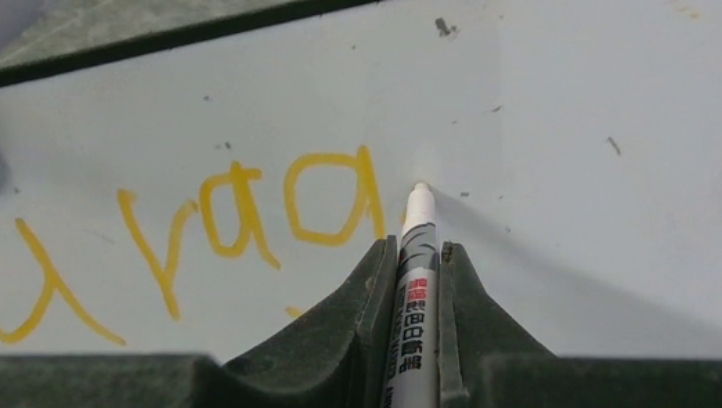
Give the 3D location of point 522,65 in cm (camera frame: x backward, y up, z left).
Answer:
(-16.4, 3.9, -4.6)

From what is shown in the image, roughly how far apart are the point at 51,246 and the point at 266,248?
0.236ft

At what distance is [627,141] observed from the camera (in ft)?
0.547

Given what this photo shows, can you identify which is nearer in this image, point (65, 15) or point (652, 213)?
point (652, 213)

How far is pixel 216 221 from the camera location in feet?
0.659

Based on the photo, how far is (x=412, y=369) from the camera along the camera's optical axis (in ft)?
0.316

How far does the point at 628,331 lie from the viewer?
0.190 m

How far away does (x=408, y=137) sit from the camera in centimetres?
17.8

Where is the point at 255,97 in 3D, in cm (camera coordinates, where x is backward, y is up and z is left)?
(-18.2, 3.2, 3.0)

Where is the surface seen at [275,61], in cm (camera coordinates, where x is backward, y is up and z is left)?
(-17.6, 4.1, 2.4)

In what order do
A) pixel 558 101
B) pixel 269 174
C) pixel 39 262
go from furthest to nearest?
pixel 39 262 > pixel 269 174 > pixel 558 101

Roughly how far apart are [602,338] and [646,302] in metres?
0.019

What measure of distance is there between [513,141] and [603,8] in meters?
0.045

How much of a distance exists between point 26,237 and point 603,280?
19.0cm

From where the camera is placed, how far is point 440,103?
0.172m

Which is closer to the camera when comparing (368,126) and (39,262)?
(368,126)

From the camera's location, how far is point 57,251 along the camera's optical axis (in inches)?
8.45

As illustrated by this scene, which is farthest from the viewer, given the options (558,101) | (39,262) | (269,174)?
(39,262)

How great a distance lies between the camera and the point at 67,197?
20.6cm

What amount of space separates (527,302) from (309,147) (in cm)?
8.6

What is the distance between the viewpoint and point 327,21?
0.169 m

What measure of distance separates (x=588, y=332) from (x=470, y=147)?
7.6 cm
